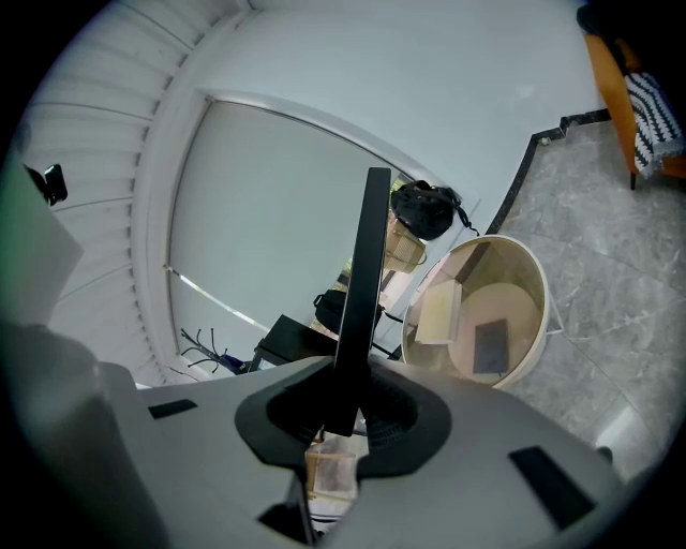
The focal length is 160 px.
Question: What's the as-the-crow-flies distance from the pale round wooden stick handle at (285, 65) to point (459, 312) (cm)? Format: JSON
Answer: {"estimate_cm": null}

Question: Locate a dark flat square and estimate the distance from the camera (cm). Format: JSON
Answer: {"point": [490, 346], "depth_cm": 50.7}

